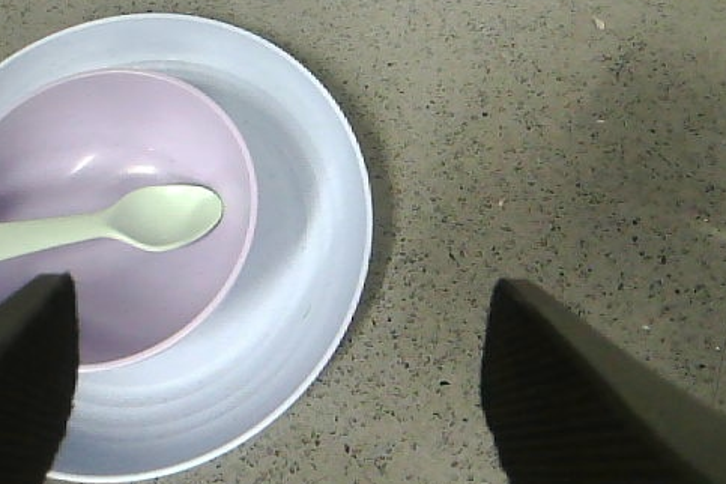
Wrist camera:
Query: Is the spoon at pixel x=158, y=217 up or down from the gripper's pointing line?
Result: down
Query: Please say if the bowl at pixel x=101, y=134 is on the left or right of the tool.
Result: left
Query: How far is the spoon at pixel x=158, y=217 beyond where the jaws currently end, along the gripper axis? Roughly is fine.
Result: 8 inches
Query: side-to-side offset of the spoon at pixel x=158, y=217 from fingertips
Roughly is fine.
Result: left: 2 inches
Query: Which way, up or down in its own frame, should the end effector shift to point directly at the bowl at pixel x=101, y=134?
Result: down
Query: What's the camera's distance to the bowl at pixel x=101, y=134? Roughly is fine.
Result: 14 inches
